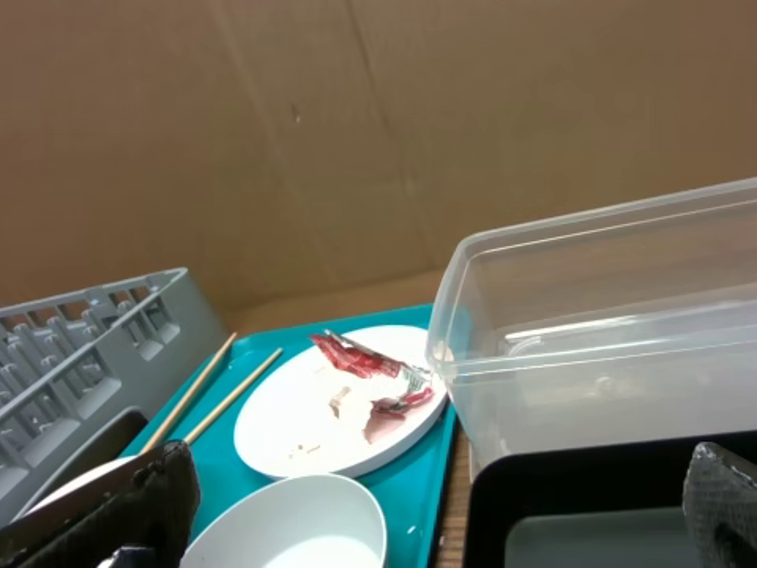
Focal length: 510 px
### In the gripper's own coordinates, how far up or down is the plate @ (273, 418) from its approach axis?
Down 21.2 centimeters.

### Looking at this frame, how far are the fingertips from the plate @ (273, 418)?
37.1 centimeters.

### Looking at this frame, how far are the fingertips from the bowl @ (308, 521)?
25.4 centimeters.

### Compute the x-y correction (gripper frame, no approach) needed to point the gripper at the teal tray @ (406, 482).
Left 2.3 centimeters and down 19.2 centimeters.

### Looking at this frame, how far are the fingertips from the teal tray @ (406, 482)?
26.6 centimeters.

